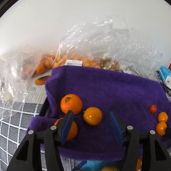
The distance from the camera to the larger orange at (71, 103) is 14 centimetres.
When point (86, 32) and point (100, 156) are compared by camera distance, the farther is point (86, 32).
The distance between the lens and point (133, 108) is 17 centimetres.
The difference in camera distance, point (58, 87) minus point (103, 134), is 5 centimetres.
Point (103, 134) and point (58, 87) are 13 centimetres apart.
The actual distance between point (86, 32) and the larger orange at (71, 103) is close to 23 centimetres.
